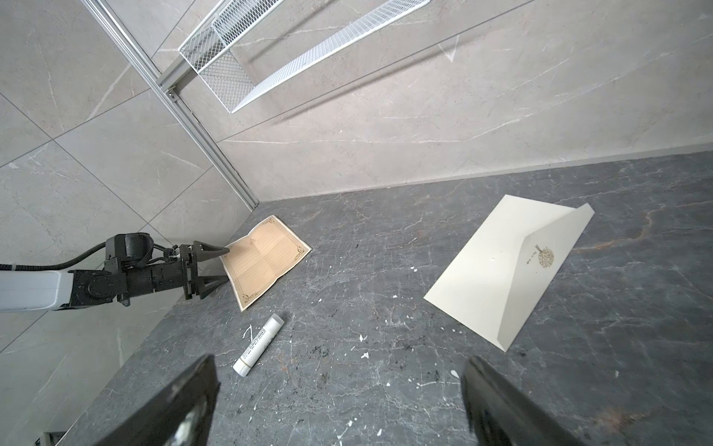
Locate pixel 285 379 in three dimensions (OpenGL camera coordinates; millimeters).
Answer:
(-81, -215, -368)

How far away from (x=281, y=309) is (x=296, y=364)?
0.118m

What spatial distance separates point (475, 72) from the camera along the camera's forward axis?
1.301 feet

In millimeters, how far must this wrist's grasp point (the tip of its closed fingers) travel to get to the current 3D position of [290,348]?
347

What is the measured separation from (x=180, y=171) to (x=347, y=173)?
0.533m

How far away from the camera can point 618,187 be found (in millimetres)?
336

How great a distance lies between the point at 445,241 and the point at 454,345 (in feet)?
0.523

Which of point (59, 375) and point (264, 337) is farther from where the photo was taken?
point (59, 375)

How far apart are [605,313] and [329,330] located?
0.326 metres

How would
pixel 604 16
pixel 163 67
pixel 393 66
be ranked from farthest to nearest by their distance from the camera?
1. pixel 163 67
2. pixel 393 66
3. pixel 604 16

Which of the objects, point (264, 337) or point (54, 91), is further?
point (54, 91)

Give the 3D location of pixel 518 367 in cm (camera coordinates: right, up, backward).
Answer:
(18.3, -13.8, -25.5)

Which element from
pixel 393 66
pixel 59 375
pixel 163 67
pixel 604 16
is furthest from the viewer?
pixel 163 67

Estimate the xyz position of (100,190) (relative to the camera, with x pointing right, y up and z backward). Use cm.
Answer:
(-61.5, 8.0, -64.0)

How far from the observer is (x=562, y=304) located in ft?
0.907

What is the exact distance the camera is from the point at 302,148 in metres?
0.673

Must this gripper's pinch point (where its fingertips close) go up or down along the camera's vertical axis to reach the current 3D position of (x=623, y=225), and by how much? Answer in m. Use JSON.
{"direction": "up", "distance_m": 0.048}

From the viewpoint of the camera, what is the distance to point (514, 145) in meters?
0.439

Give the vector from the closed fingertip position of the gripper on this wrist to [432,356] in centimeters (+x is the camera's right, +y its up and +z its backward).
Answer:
(11.1, -9.9, -20.5)

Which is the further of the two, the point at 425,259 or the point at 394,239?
the point at 394,239

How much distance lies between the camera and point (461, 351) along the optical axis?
0.289 m

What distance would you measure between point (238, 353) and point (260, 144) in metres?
0.528

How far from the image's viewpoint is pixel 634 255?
0.905ft

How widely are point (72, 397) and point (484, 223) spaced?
96.5 cm

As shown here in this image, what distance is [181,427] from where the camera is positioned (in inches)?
2.93

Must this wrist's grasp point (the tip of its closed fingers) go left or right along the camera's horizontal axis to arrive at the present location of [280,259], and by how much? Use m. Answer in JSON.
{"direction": "left", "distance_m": 0.142}

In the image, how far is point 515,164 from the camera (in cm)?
46.1
